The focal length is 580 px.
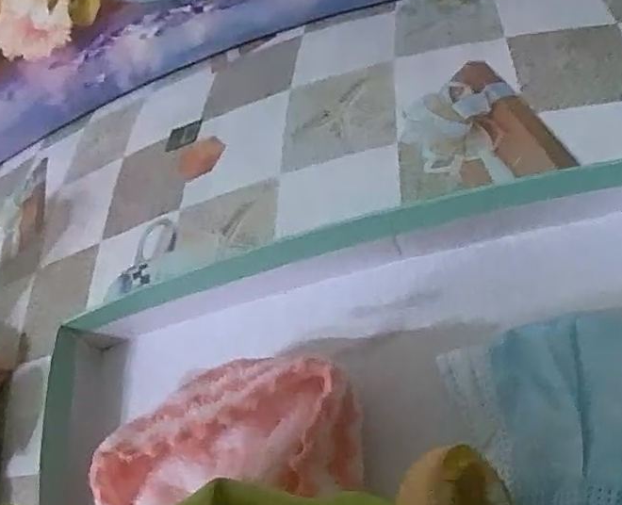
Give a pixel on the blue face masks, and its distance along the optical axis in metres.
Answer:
[581,412], 0.145 metres

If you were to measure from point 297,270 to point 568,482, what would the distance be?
5.52 inches

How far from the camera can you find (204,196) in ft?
1.021

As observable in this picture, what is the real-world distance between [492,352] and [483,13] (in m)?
0.230

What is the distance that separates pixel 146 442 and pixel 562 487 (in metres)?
0.128

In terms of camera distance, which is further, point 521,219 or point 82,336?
point 82,336

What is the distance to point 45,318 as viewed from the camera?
1.065 feet

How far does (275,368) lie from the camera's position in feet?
0.594

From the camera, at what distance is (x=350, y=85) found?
31.4 cm

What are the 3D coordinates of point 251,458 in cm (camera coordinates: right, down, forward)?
(-2.0, 6.1, 16.9)

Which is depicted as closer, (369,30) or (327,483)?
(327,483)

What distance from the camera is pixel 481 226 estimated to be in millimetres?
217

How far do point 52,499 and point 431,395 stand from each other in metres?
0.171

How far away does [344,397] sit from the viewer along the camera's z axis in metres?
0.175

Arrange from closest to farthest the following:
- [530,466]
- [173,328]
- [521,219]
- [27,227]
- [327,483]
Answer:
[530,466] → [327,483] → [521,219] → [173,328] → [27,227]

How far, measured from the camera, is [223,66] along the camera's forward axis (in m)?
0.386

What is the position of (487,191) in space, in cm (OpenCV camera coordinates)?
(6.3, -2.3, 20.4)

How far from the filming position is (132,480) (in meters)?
0.176
